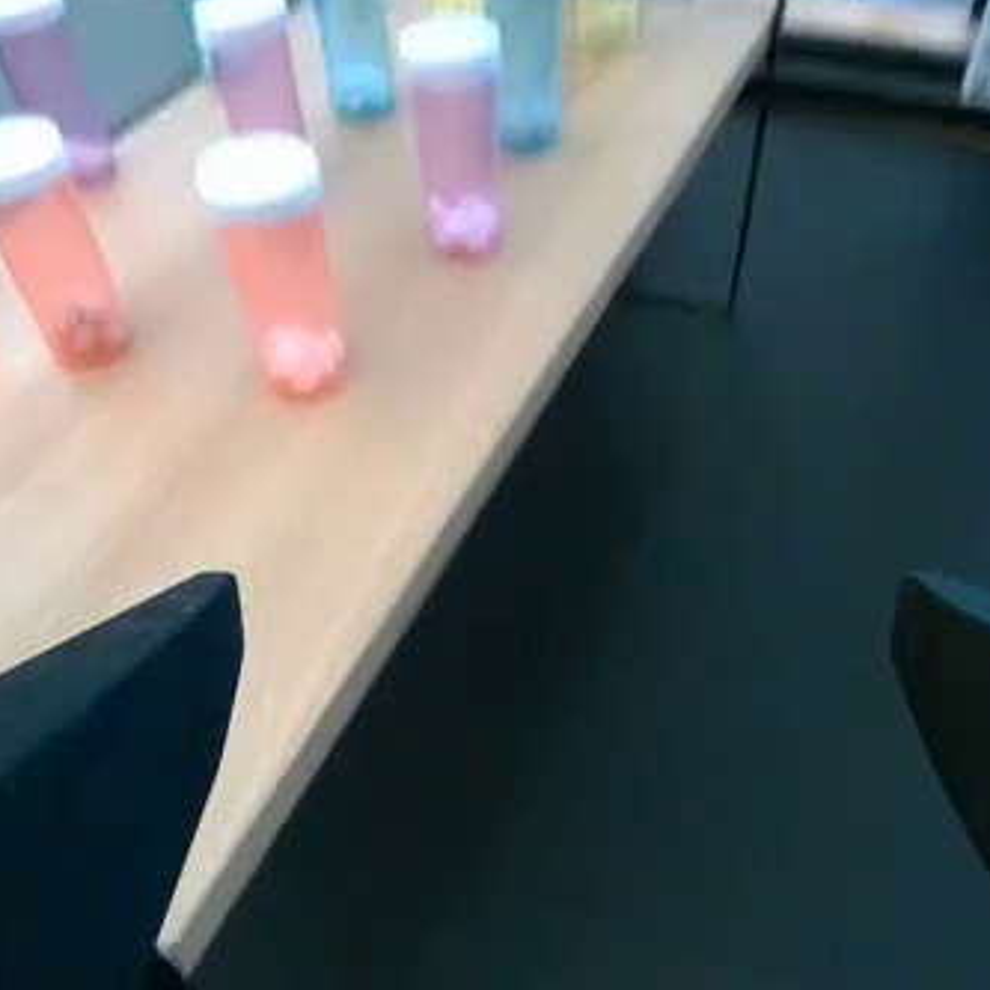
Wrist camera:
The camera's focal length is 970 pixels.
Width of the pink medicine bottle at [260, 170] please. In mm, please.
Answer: Probably around 22 millimetres.
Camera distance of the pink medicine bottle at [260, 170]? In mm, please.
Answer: It's about 211 millimetres away.
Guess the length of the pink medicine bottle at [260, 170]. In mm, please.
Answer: Maybe 64 millimetres.
